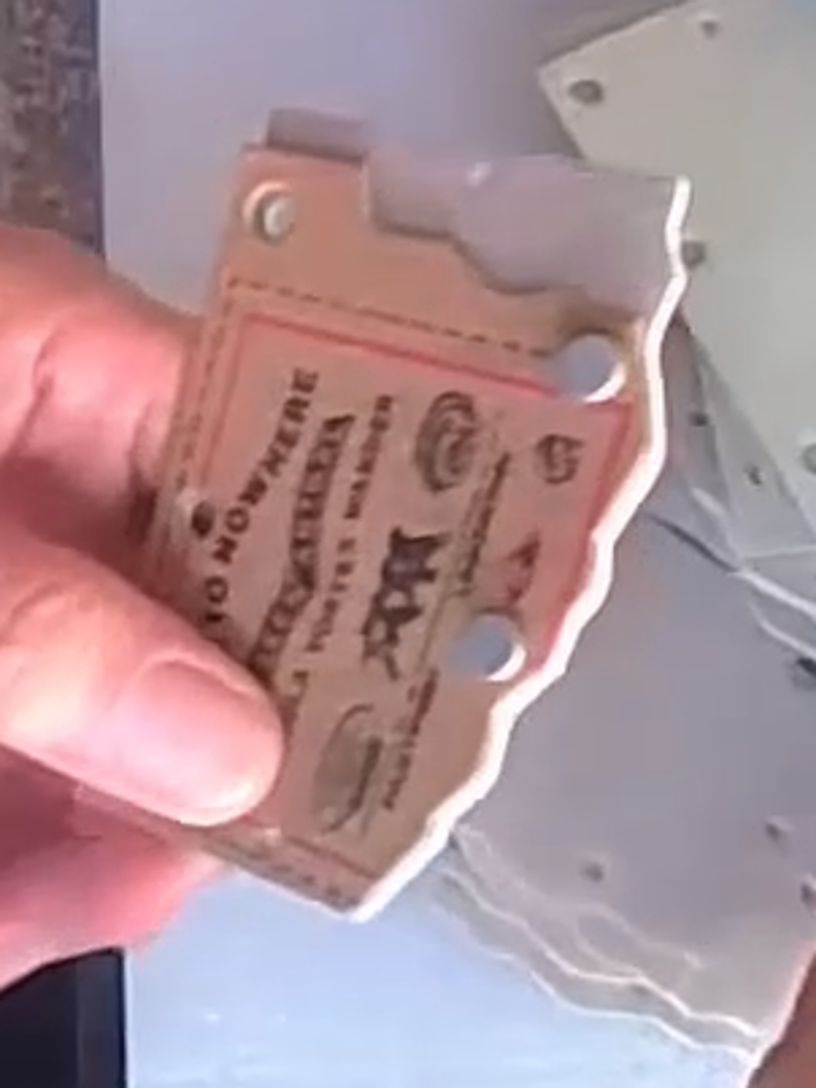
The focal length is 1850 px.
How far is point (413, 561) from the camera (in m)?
0.203
